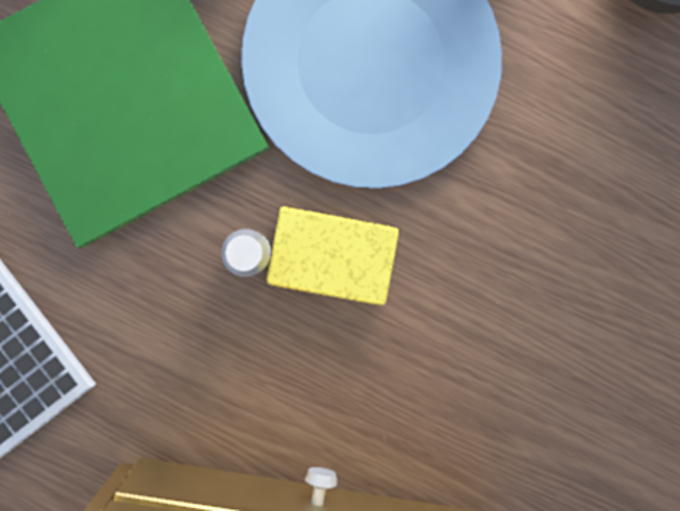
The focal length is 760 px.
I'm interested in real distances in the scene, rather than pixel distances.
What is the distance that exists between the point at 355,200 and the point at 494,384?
22.6 cm

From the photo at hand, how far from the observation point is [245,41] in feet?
2.376

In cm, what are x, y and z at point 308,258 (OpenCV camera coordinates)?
(-2.9, 0.3, 71.5)

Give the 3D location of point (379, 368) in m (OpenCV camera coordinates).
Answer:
(0.039, 0.110, 0.753)

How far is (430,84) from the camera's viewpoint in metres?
0.750

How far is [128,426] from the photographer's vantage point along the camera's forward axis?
0.737 m

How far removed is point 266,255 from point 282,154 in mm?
121

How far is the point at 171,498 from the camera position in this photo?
0.628 m

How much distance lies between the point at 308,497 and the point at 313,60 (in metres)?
0.411

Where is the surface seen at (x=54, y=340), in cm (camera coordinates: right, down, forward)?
(-27.1, 8.1, 71.8)

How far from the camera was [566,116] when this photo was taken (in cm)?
76.4

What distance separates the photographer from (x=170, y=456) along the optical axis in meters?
0.740

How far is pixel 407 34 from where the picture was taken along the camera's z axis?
0.748m

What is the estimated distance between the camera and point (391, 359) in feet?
2.472

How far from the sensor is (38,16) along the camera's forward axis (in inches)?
27.80
